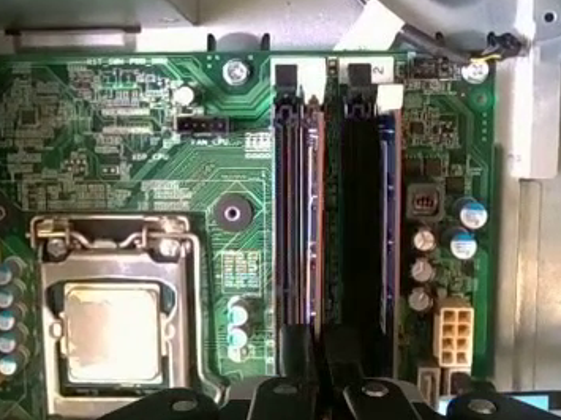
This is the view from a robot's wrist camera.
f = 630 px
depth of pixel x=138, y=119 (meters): 0.191
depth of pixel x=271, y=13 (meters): 0.195
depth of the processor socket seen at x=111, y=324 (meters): 0.197
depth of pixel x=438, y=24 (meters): 0.195
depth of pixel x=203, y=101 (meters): 0.190
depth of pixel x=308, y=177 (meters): 0.172
